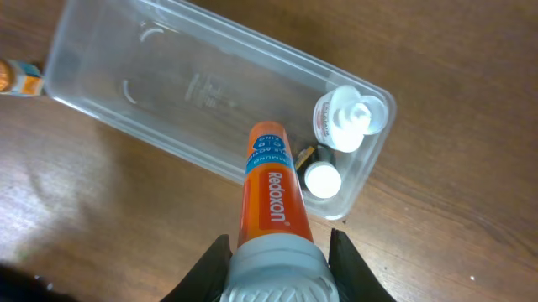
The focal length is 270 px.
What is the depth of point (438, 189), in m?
0.352
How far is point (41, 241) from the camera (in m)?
0.385
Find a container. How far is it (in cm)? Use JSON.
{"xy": [171, 72], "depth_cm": 35.4}
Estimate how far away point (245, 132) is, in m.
0.356
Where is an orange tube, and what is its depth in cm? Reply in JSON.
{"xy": [273, 214], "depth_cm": 9.5}
